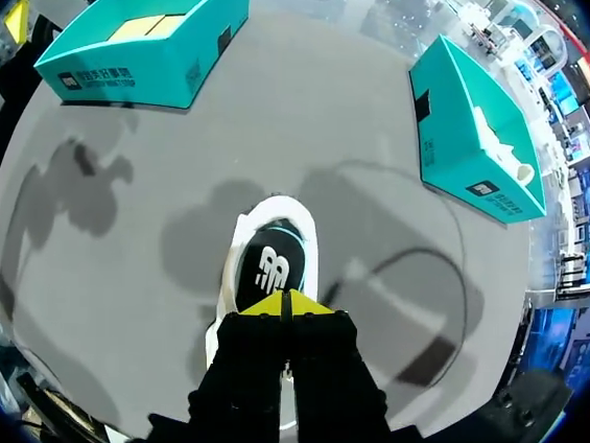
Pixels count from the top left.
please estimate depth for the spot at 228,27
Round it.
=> 26 cm.
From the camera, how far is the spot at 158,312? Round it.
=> 23 cm.
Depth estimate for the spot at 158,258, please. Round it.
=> 24 cm.
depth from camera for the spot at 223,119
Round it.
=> 28 cm.
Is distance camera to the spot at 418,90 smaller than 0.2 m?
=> No.
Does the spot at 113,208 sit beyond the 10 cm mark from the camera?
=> Yes.
